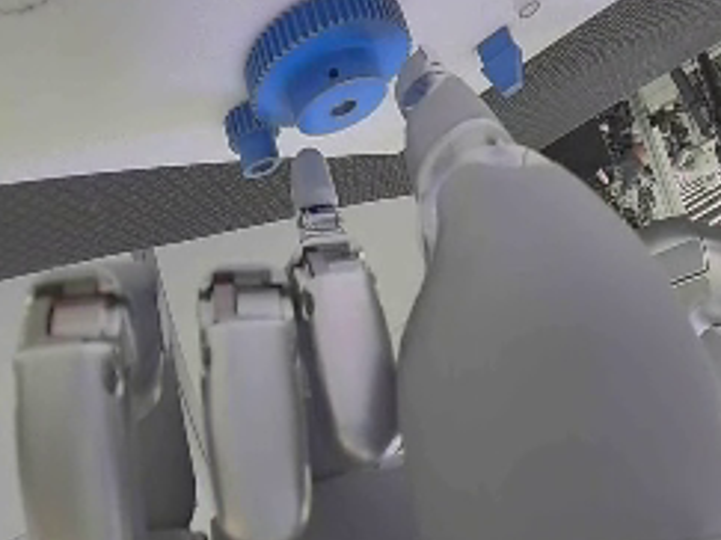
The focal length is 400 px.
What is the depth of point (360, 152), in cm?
28.1
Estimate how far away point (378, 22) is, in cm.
12.5
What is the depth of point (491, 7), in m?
0.169
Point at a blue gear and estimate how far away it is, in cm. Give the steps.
Pixel: (327, 57)
Opposite edges: (250, 101), (404, 24)
Span in pixels = sqrt((404 - 250)^2 + (101 - 24)^2) = 172 px
Actual span: about 5.6 cm
Depth = focal length * actual span / span in pixels = 400 * 5.6 / 172 = 13.0 cm
